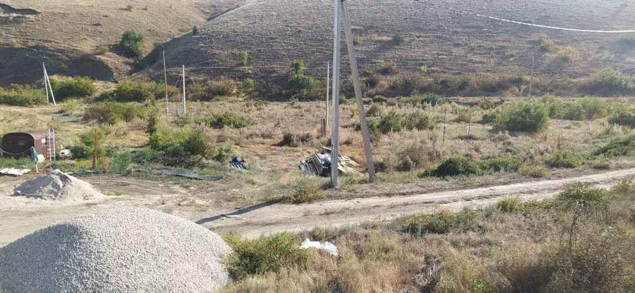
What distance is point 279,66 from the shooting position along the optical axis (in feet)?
191

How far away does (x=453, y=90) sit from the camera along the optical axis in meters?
49.7

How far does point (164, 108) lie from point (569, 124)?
30.5 meters

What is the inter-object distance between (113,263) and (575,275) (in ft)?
18.1

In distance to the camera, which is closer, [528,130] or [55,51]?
[528,130]

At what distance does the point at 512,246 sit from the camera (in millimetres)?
6695

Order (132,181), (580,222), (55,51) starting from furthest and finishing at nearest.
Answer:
(55,51) > (132,181) > (580,222)

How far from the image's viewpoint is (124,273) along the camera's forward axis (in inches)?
197

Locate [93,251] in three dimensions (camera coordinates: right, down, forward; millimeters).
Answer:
(-2737, 1287, 5129)

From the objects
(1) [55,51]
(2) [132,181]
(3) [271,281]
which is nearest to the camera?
(3) [271,281]

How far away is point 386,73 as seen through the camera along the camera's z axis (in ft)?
182

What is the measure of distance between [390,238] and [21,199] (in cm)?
914

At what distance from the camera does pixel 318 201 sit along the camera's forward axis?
11.0 m

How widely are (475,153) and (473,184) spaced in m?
6.39

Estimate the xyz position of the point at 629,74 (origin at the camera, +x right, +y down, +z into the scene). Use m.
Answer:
(38.40, -8.90, 51.62)

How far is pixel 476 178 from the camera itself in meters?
12.9

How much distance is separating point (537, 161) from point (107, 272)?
14902 mm

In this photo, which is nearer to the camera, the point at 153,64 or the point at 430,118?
the point at 430,118

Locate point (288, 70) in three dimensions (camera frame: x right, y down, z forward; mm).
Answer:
(-3874, -10206, 56281)

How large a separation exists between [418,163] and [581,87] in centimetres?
4220

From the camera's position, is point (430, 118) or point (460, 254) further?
point (430, 118)

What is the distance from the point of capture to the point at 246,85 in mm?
52000

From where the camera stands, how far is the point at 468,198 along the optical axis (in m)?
10.9
